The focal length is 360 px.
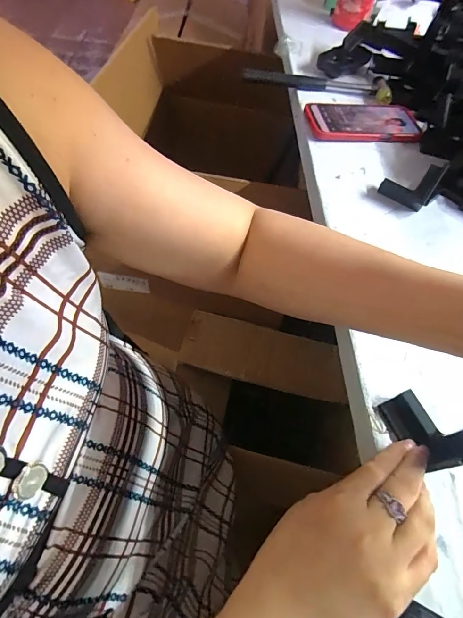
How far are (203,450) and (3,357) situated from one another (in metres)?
0.360

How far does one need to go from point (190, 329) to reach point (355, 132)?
1.520 ft

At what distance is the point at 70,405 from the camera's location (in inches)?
10.25

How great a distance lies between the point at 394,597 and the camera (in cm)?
20.1

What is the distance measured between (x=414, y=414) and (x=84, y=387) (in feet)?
0.816

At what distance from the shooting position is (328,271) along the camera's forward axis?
10.00 inches

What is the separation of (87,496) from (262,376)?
0.446 meters

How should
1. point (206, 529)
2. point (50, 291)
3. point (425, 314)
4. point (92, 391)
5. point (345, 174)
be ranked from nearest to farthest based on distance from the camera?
point (425, 314) < point (50, 291) < point (92, 391) < point (345, 174) < point (206, 529)

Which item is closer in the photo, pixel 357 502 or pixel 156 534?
pixel 357 502

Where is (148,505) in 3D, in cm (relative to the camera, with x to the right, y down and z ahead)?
(-8.5, 20.4, 38.8)

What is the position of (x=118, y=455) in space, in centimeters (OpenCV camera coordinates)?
(-10.4, 13.5, 34.6)

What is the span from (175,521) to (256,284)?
30.9cm

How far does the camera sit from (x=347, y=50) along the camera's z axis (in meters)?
0.584

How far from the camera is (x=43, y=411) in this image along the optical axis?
0.793ft

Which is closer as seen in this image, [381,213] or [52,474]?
[52,474]

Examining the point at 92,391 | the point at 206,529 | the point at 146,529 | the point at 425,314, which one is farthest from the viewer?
the point at 206,529

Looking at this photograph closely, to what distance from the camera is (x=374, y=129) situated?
1.582ft

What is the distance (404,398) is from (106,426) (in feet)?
0.871

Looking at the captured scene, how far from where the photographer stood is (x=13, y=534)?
227 millimetres

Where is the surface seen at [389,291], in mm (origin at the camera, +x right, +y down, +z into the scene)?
(102, -11, 224)

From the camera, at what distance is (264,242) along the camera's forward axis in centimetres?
29.3

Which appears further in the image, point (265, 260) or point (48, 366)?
point (265, 260)

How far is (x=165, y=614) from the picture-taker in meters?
0.399
